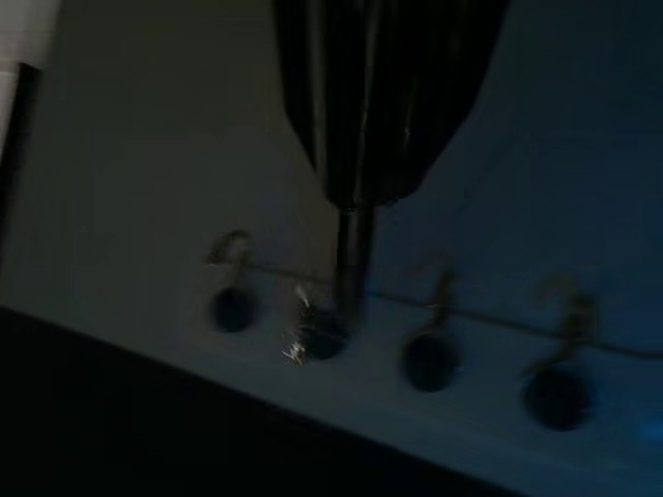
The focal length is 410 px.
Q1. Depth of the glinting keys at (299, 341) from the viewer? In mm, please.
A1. 162 mm.

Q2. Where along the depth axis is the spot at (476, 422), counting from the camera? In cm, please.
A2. 13.9 cm.

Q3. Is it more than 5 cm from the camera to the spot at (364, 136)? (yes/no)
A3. Yes.

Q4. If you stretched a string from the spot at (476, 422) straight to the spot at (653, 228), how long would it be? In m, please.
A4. 0.082 m.

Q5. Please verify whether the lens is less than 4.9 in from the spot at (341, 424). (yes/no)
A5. No.

